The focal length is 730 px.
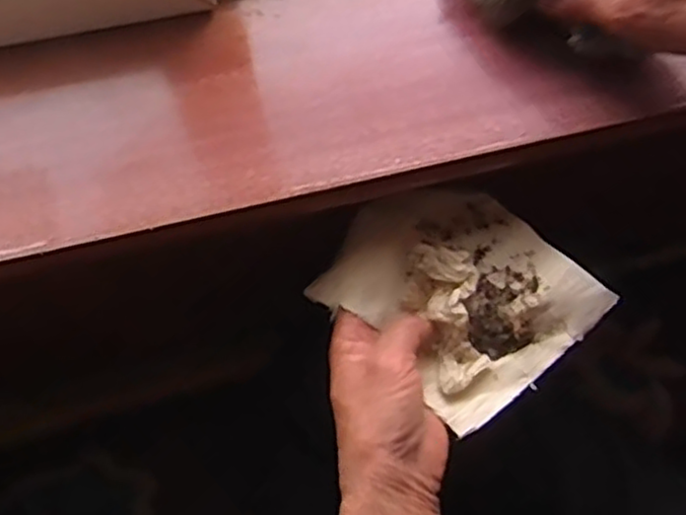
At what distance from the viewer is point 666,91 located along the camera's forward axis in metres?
0.381

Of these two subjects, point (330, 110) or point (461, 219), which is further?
point (461, 219)

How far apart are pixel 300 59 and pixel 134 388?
35.8cm

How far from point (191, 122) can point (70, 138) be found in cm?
6.0

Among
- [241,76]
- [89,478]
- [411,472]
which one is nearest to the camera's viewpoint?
[411,472]

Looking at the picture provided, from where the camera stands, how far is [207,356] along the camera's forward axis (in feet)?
2.126

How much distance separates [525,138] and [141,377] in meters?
0.411

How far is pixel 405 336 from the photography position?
37.5cm

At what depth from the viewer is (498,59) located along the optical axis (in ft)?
1.278

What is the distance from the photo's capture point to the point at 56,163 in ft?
1.217

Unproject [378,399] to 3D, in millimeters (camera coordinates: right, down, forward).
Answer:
(18, 69, 355)

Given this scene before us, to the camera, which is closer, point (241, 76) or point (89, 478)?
point (241, 76)

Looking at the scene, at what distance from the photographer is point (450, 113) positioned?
1.234 feet

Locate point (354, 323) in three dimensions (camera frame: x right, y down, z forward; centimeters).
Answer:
(0.6, 3.5, 39.1)

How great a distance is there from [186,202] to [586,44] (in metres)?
0.217

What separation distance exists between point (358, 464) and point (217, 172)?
0.524ft

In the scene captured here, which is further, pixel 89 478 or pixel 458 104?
pixel 89 478

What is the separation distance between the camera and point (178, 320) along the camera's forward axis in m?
0.650

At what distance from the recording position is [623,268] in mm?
632

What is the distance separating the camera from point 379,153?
14.54 inches

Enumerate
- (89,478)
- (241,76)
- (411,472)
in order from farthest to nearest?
1. (89,478)
2. (241,76)
3. (411,472)

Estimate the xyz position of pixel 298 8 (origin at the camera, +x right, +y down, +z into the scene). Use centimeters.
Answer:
(-2.5, -13.8, 40.4)

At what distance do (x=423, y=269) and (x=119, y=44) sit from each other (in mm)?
202
